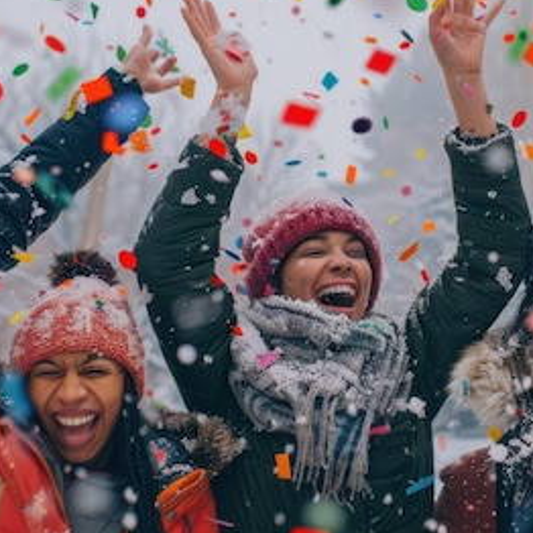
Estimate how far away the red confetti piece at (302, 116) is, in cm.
419.7
